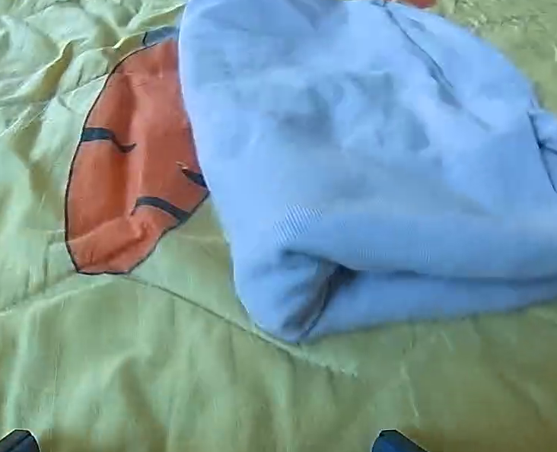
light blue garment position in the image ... column 373, row 152
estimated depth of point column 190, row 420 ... 154 mm.
